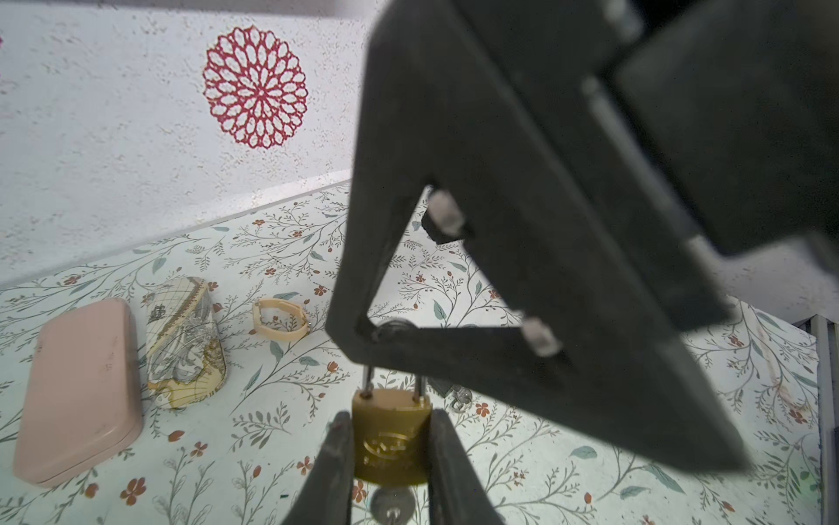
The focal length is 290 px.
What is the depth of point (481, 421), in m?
0.287
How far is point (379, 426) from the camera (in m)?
0.086
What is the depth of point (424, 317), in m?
0.378
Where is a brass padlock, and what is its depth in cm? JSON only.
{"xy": [391, 414], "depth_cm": 8.8}
